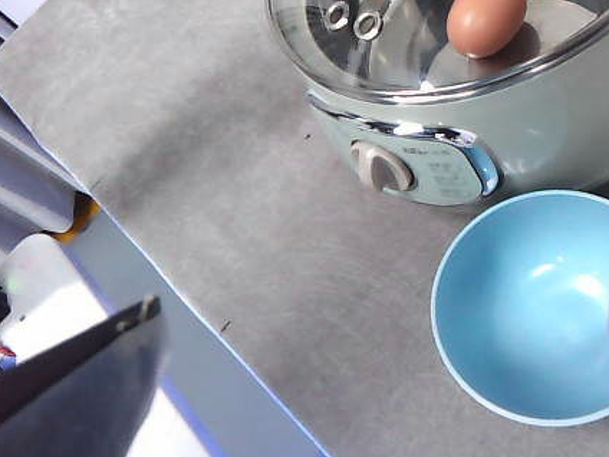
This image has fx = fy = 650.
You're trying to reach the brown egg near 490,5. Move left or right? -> Right.
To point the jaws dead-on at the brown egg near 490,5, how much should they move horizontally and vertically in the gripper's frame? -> 5.8 centimeters to the right, 3.5 centimeters up.
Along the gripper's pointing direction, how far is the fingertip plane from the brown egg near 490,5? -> ~28.5 centimeters.
